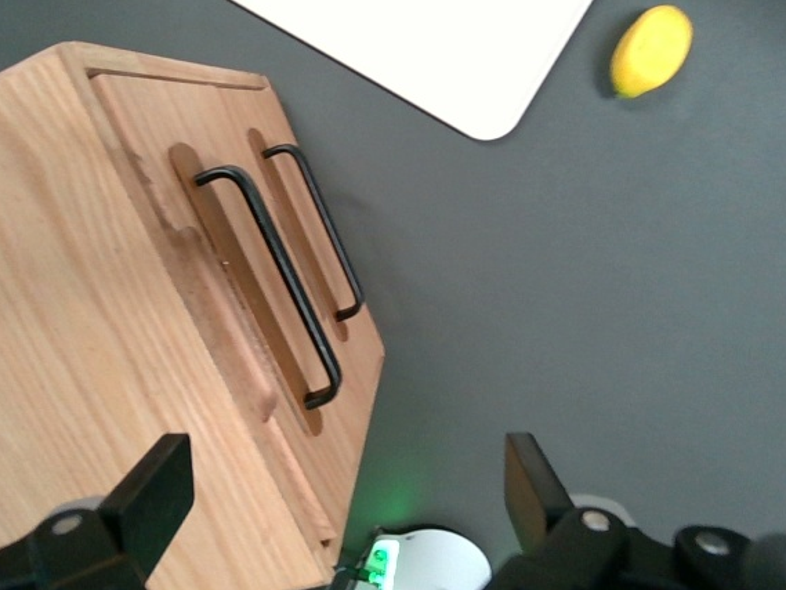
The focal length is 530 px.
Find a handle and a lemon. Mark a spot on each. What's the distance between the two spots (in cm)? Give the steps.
Handle: pixel (276, 149), depth ≈ 46.0 cm
Lemon: pixel (651, 53), depth ≈ 48.1 cm
Difference in the image plane ≈ 34.9 cm
Depth difference = 48.1 - 46.0 = 2.1 cm
Total distance = sqrt(difference in the image plane^2 + depth difference^2) = sqrt(34.9^2 + 2.1^2) = 35.0 cm
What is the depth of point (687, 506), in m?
0.655
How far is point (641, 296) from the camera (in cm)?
58.7
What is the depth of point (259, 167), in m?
0.439
